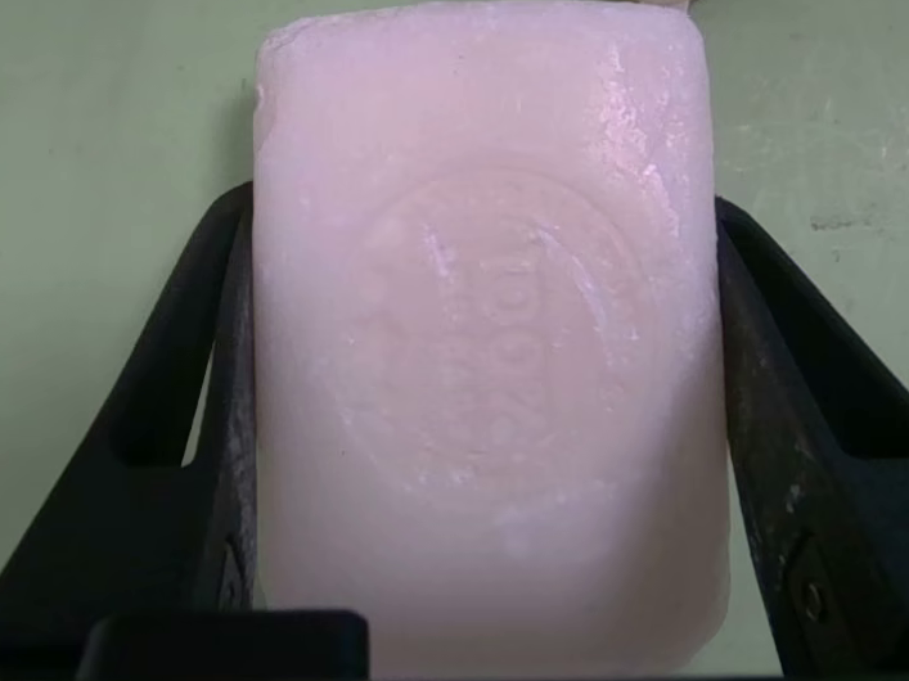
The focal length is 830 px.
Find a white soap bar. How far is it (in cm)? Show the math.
Position in the image: (495, 420)
Edges: (258, 345), (719, 334)
Apparent size = √((719 - 258)² + (345 - 334)²) = 461 px
Physical size ≈ 6.0 cm
Distance = focal length · physical size / apparent size = 830 · 6.0 / 461 = 10.8 cm
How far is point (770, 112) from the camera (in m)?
0.130
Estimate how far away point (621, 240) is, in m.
0.106
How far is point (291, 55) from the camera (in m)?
0.112
